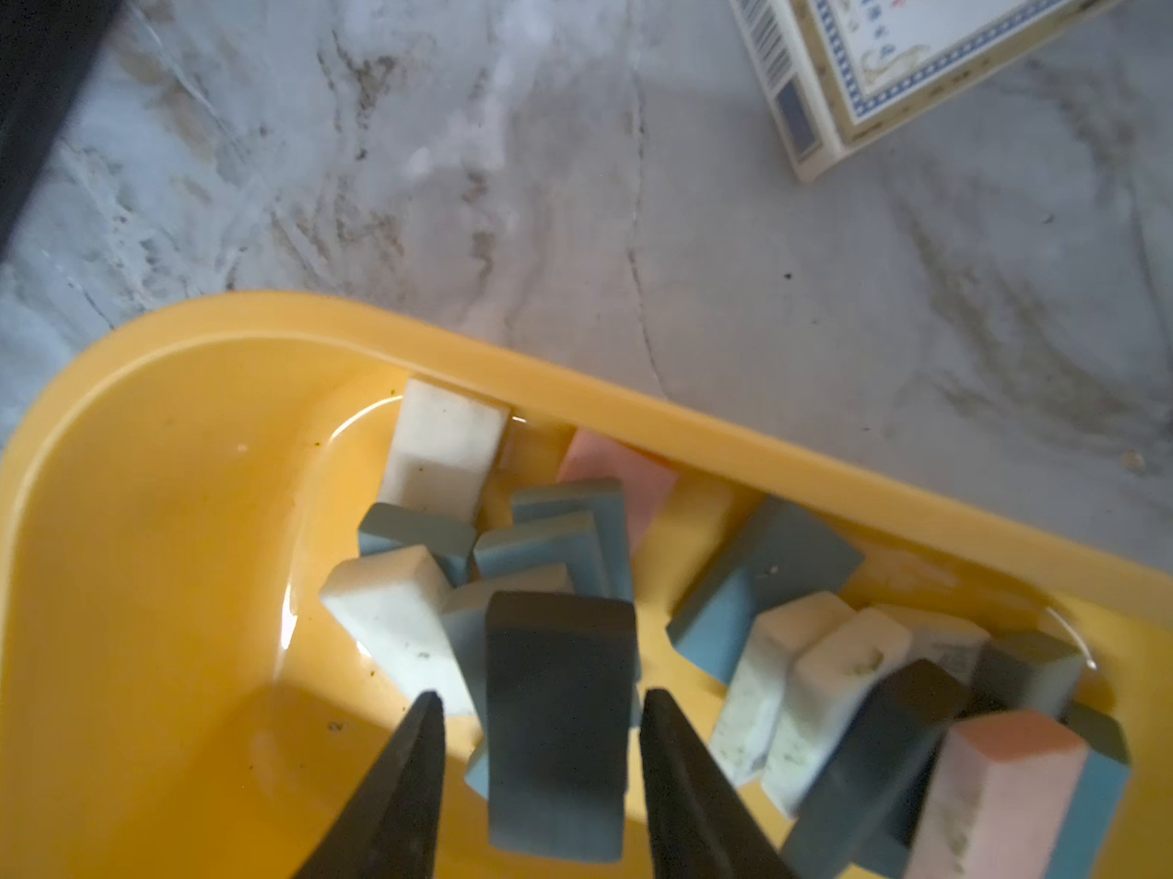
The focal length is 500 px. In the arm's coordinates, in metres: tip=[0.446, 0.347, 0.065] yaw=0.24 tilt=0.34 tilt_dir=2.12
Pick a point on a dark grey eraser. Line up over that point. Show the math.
Dark grey eraser: at (559, 721)
Where the gripper would land: (548, 719)
Gap right in the image ~ 0.003 m
Gap up in the image ~ 0.009 m
Image right, in the arm's axes = (cos(yaw), sin(yaw)) = (cos(0.24), sin(0.24)) = (0.971, 0.238)
Image up, in the arm's axes = (-sin(yaw), cos(yaw)) = (-0.238, 0.971)
Move = gap right * image right + gap up * image up = 0.003 * (0.971, 0.238) + 0.009 * (-0.238, 0.971) = (0.001, 0.009) m
New position = tip + move = (0.446, 0.347) + (0.001, 0.009) = (0.447, 0.356) m
Length of the move = sqrt(0.001**2 + 0.009**2) = 0.009 m
Already lined up (within 0.02 m)? 0.009 < 0.02, so yes
